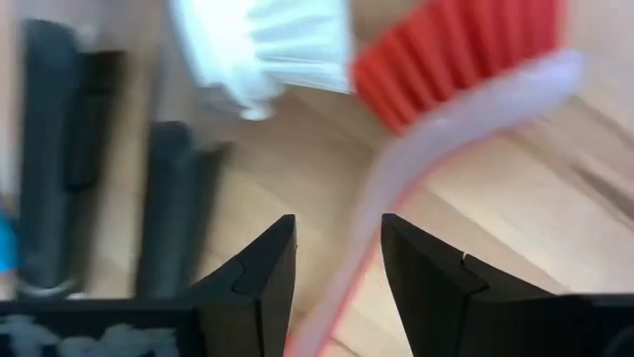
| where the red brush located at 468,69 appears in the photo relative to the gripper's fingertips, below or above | Above |
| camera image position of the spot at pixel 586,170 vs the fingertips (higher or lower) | Higher |
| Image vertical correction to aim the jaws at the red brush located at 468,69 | Up |
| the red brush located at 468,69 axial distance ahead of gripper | 1.7 cm |
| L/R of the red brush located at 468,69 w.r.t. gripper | Right |
